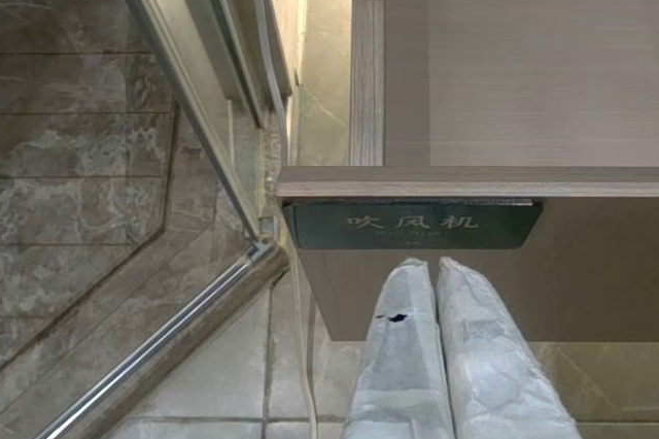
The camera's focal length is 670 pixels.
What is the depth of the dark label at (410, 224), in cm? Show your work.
True span ≈ 9.2 cm
Opposite edges: (289, 225), (536, 224)
Span in the image = √((536 - 289)² + (225 - 224)²) = 247 px
Distance = focal length · true span / span in the image = 670 · 9.2 / 247 = 25.0 cm
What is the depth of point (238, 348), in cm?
64.9
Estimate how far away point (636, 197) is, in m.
0.23
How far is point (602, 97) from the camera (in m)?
0.45
